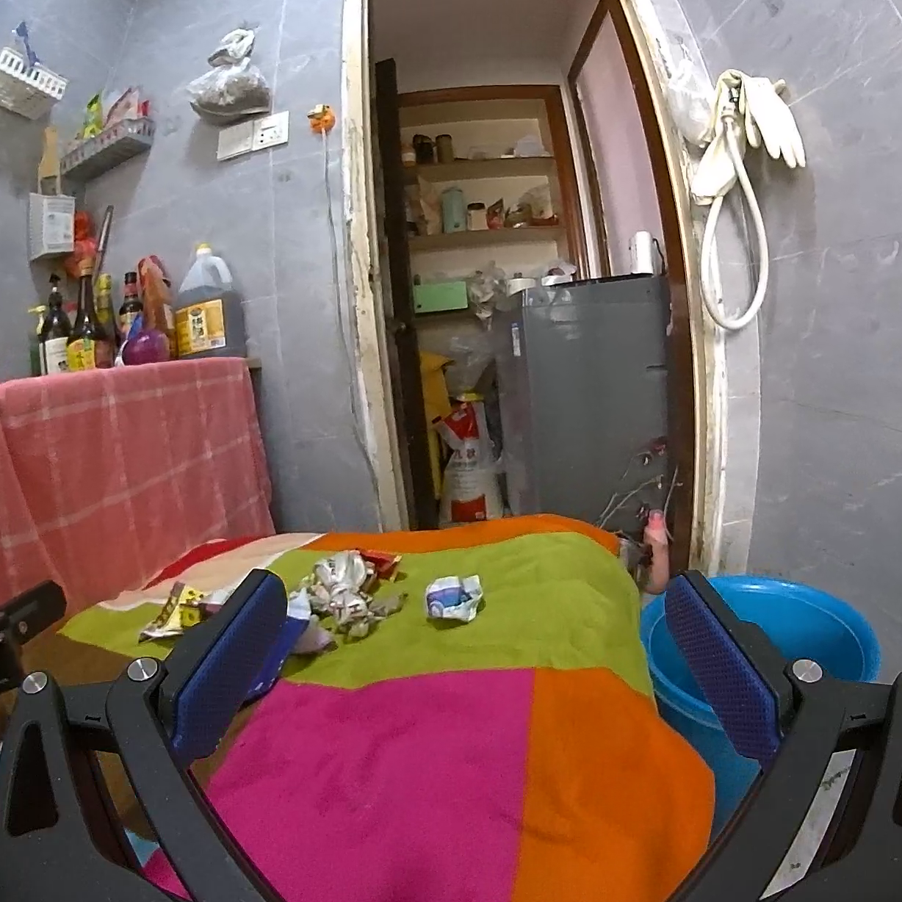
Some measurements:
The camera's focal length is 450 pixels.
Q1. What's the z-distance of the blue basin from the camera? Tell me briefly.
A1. Roughly 38.0 centimeters from the viewpoint.

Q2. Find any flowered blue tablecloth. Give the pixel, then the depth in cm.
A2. I can't spot any flowered blue tablecloth.

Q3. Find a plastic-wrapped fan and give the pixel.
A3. I don't see a plastic-wrapped fan.

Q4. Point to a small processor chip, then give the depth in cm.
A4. I can't tell, because I don't see any small processor chip.

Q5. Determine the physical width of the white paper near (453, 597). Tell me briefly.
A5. The white paper near (453, 597): about 4.4 centimeters.

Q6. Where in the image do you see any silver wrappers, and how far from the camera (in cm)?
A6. (348, 595), 32.8 centimeters

